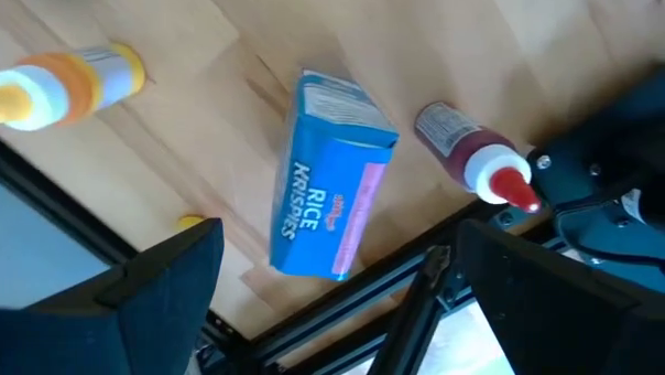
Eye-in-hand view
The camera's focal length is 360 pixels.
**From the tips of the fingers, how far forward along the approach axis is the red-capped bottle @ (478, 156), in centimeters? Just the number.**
7.7

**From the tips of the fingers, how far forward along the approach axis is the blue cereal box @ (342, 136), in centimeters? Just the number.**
3.4

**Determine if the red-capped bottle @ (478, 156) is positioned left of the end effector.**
no

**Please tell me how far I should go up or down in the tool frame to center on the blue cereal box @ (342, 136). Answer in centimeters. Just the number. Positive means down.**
-2.2

